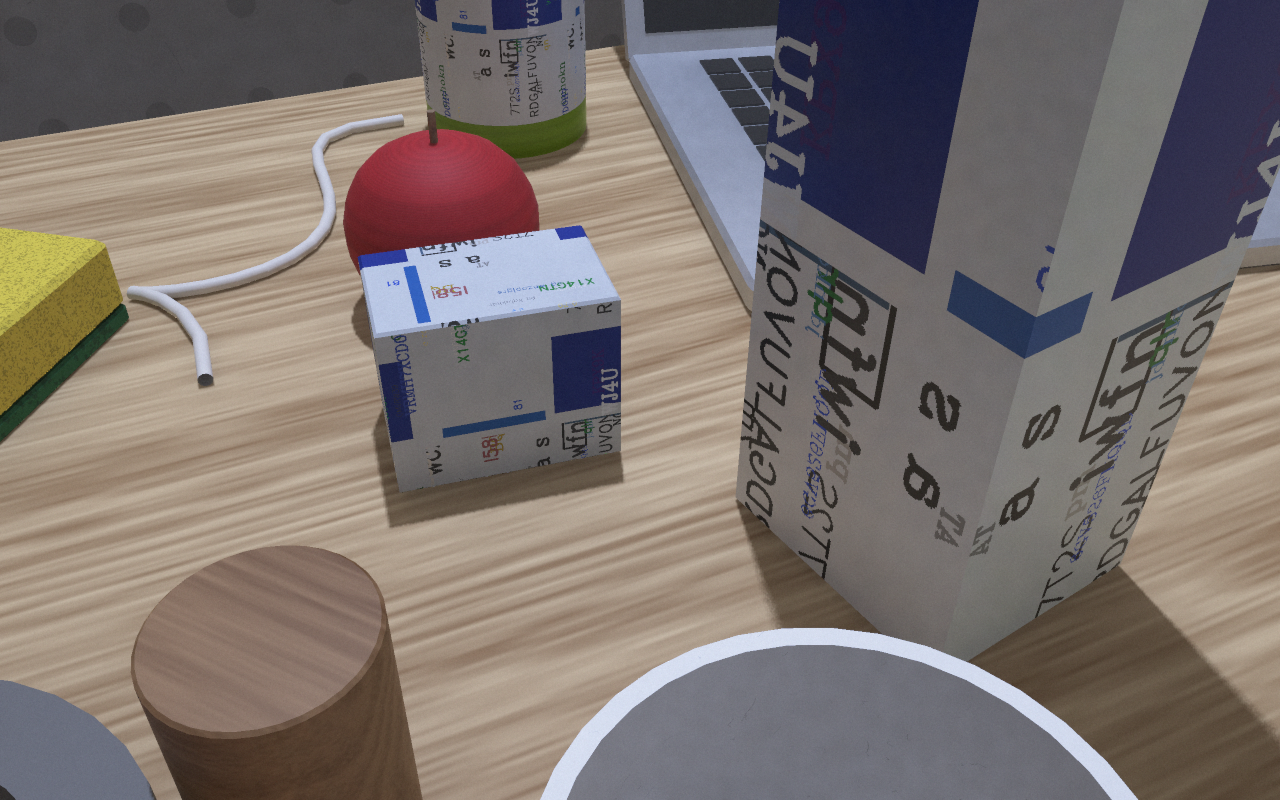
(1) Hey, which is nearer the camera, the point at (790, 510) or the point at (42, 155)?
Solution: The point at (790, 510)
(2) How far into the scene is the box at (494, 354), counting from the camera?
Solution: About 28.5 cm
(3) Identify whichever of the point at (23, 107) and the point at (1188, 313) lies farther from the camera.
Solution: The point at (23, 107)
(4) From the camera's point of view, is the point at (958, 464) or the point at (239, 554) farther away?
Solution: The point at (958, 464)
